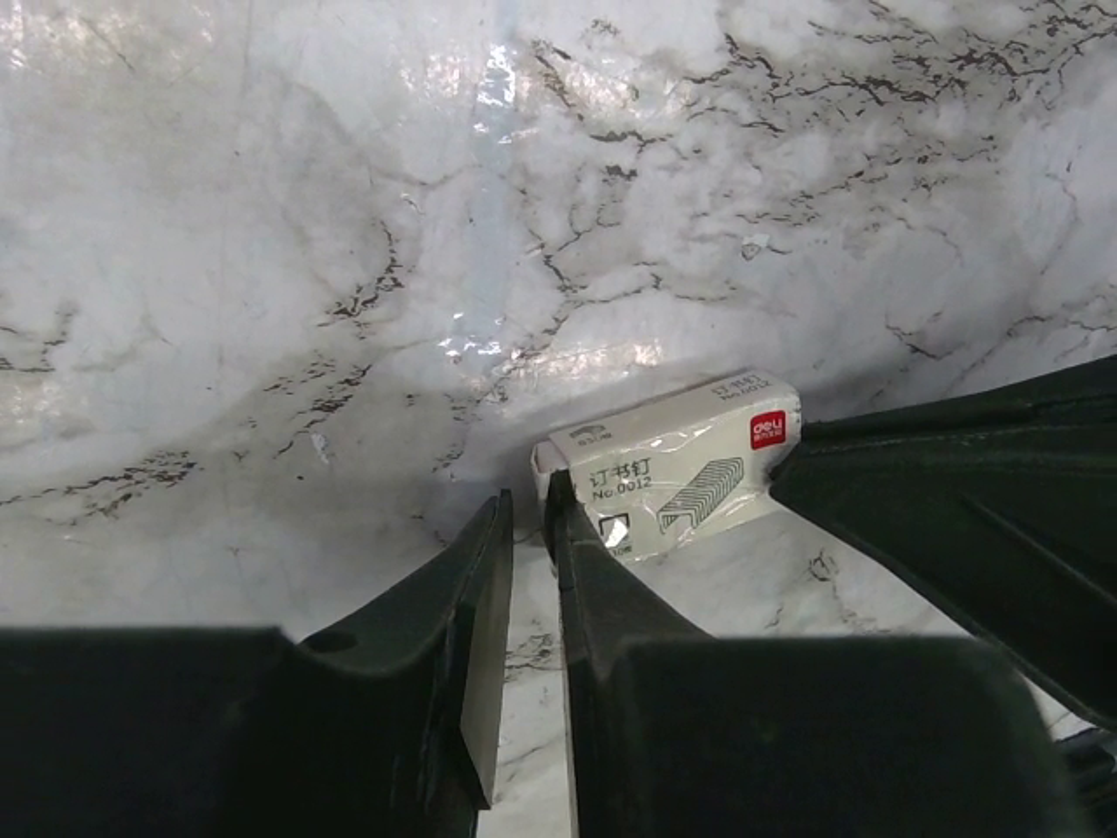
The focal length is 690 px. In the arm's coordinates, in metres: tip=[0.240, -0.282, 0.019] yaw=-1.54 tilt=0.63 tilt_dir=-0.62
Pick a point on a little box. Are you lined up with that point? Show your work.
Little box: pixel (672, 472)
Going straight down, the gripper lands at: (524, 501)
Error right in the image ≈ 0.028 m
Error up in the image ≈ 0.009 m
Image right, in the arm's axes = (cos(yaw), sin(yaw)) = (cos(-1.54), sin(-1.54)) = (0.031, -1.000)
Image up, in the arm's axes = (-sin(yaw), cos(yaw)) = (1.000, 0.031)
Move = error right * image right + error up * image up = 0.028 * (0.031, -1.000) + 0.009 * (1.000, 0.031) = (0.010, -0.028) m
New position = tip + move = (0.240, -0.282) + (0.010, -0.028) = (0.250, -0.310) m
Distance to move = sqrt(0.010^2 + (-0.028)^2) = 0.030 m
Lined up (within 0.02 m)? 0.030 >= 0.02, so no
